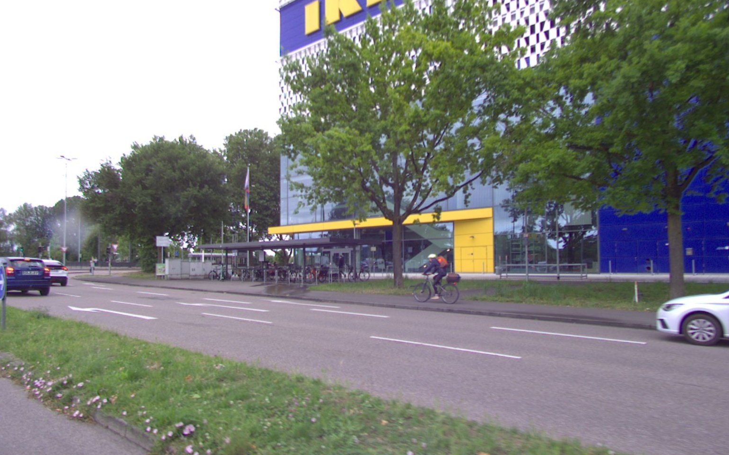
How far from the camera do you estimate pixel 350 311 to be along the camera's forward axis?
50.4ft

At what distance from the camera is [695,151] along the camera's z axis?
14216mm

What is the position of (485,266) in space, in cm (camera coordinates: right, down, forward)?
(943, 300, 3736)

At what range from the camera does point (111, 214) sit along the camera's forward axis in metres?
36.2

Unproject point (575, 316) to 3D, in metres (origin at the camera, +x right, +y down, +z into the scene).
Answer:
(6.01, 2.48, 13.67)

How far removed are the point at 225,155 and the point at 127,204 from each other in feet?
114

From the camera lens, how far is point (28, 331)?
756cm

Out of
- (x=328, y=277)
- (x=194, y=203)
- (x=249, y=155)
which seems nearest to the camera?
(x=328, y=277)

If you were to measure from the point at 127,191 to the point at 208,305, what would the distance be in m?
22.6

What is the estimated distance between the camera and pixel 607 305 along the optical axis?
15984 millimetres

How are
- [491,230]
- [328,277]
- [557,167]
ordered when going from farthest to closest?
[491,230] → [328,277] → [557,167]

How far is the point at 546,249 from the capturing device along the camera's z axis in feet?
114

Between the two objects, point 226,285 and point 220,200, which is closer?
point 226,285

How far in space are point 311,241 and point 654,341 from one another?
783 inches

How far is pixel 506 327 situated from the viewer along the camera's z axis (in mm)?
11377

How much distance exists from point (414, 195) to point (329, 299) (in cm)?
680

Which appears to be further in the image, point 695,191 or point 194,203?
point 194,203

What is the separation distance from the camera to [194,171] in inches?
1425

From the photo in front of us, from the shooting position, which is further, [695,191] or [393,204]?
[393,204]

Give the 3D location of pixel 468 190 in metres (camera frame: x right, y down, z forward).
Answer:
(5.36, -1.84, 24.74)

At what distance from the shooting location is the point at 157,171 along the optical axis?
116ft

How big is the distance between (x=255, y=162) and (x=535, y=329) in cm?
6334

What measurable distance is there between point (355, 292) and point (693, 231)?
21.7 metres
